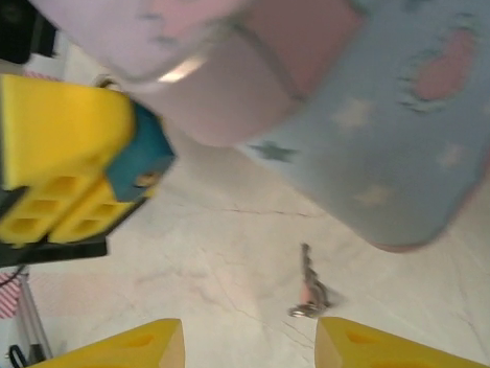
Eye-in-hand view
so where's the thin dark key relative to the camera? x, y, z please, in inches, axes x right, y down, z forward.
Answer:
1.1, 1.7, 6.8
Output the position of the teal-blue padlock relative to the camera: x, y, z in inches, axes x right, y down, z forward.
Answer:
-1.2, -0.2, 4.9
